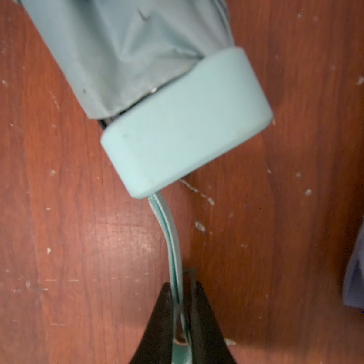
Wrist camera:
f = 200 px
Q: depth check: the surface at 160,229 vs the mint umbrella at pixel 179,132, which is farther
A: surface at 160,229
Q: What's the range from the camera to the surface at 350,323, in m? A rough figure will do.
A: 0.09
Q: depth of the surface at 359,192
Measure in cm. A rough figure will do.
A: 8
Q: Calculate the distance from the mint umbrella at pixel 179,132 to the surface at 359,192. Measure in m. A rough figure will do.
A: 0.08
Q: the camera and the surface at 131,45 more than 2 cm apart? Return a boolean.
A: true
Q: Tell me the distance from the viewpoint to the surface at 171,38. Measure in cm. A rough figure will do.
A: 6
